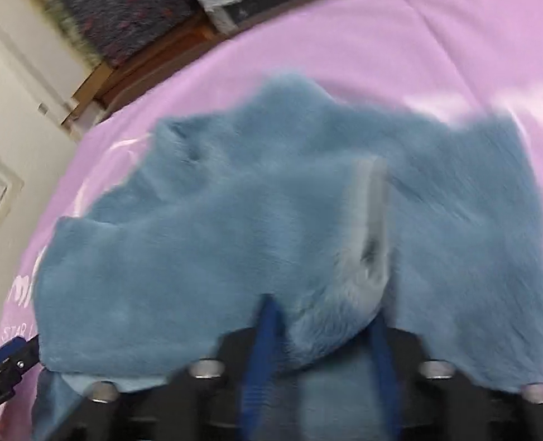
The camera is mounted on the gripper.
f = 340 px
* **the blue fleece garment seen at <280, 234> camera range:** 15.3cm
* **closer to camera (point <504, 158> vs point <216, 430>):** Point <216, 430>
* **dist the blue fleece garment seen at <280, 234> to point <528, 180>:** 12.0cm
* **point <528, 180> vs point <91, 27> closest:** Point <528, 180>
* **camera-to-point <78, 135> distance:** 125.7cm
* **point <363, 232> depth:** 12.8cm
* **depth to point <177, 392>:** 7.1cm
